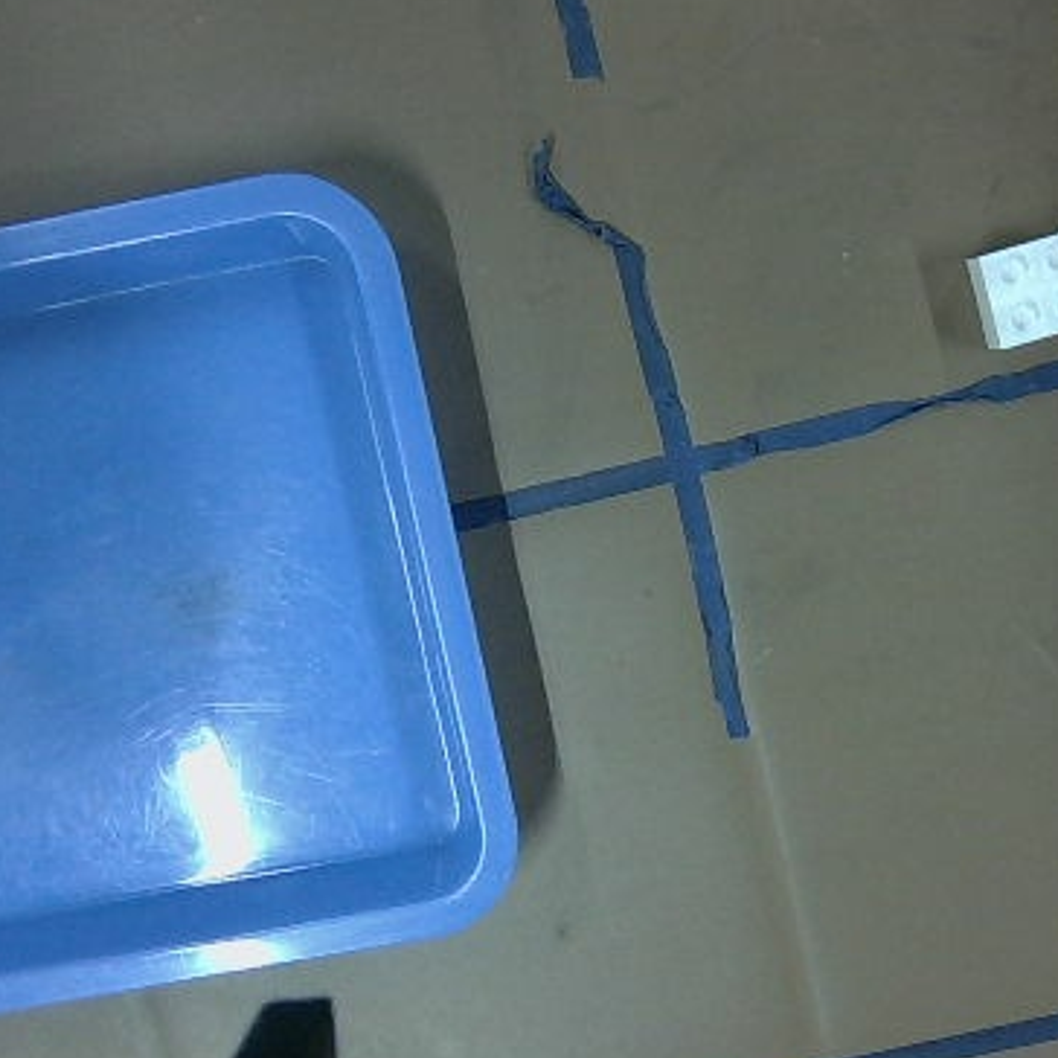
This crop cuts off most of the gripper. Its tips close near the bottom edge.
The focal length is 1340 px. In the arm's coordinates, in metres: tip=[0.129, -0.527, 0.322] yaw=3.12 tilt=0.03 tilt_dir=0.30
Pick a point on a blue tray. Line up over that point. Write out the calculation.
Blue tray: pixel (94, 678)
Where the gripper would land: (702, 603)
Offset right in the image ≈ -0.223 m
Offset up in the image ≈ -0.027 m
Image right, in the arm's axes = (cos(yaw), sin(yaw)) = (cos(3.12), sin(3.12)) = (-1.000, 0.022)
Image up, in the arm's axes = (-sin(yaw), cos(yaw)) = (-0.022, -1.000)
Move = offset right · image right + offset up · image up = -0.223 · (-1.000, 0.022) + (-0.027) · (-0.022, -1.000) = (0.224, 0.022) m
Target = tip + move = (0.129, -0.527) + (0.224, 0.022) = (0.353, -0.505) m
Length of the move = √(0.224² + 0.022²) = 0.225 m
Lined up before the move (within 0.02 m)? 0.225 ≥ 0.02, so no
